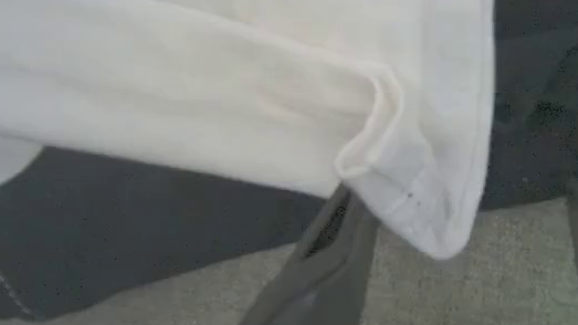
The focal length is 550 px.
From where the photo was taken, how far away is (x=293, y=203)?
0.124m

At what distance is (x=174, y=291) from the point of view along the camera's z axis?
0.144 meters

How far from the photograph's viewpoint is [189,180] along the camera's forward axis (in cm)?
13.1

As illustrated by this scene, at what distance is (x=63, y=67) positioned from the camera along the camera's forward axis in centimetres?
13.3

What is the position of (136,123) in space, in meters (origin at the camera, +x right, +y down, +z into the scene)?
(-0.031, -0.008, 0.128)

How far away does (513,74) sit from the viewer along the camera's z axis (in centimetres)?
9.8

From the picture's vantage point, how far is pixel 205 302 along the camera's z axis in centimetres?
14.1

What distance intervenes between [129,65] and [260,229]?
4.4cm

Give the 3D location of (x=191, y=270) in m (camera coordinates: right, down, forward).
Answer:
(-0.021, 0.024, 0.135)

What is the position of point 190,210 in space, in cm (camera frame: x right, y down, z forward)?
(-2.0, 1.1, 13.2)

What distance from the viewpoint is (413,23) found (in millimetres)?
108

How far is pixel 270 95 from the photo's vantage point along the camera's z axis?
119 mm

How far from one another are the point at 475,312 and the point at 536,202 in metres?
0.026

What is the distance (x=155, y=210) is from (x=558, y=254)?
0.089 metres

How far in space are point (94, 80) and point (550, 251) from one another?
4.03 inches

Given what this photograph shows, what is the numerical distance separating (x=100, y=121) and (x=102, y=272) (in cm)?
3.6

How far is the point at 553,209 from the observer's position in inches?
3.94
